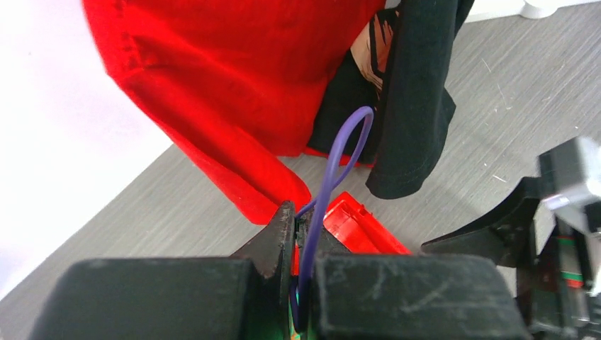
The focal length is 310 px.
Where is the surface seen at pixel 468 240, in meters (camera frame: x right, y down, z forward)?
(0.144, 0.059, 0.262)

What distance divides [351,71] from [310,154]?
0.462 feet

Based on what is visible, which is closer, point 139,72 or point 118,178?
point 139,72

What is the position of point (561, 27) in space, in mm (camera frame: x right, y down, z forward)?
(395, -219, 459)

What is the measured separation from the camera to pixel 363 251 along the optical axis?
0.41 m

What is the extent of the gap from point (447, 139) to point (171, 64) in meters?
0.40

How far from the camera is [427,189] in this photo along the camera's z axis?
1.385ft

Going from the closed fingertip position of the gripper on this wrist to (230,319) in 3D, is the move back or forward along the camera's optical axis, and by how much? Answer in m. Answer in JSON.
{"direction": "back", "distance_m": 0.116}

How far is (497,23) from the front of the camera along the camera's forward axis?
488mm

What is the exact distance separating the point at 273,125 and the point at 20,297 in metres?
0.58

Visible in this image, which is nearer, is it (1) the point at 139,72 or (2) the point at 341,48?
(1) the point at 139,72

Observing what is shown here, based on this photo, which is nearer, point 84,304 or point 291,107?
point 84,304

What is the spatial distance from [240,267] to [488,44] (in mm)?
578

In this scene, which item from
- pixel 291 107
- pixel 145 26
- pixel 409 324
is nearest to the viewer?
pixel 409 324

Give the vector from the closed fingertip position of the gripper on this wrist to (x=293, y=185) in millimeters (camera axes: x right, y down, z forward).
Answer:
(-5, -4, 158)

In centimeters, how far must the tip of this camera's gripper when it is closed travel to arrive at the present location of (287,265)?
6.6

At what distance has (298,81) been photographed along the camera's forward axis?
0.35 meters

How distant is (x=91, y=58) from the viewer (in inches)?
16.14

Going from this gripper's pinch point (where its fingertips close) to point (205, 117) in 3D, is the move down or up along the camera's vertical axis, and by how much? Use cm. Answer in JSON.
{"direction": "up", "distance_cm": 5.3}

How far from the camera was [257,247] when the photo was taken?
0.295ft

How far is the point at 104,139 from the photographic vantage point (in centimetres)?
49.2

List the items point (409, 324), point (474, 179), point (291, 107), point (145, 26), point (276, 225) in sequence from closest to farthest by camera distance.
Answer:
point (409, 324) < point (276, 225) < point (145, 26) < point (291, 107) < point (474, 179)

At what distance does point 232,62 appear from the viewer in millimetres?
217

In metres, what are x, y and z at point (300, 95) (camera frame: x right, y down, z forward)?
(0.000, -0.089, 0.355)

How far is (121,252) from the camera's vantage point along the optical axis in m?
0.51

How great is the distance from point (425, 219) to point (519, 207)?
0.20m

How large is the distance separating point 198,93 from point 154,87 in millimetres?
34
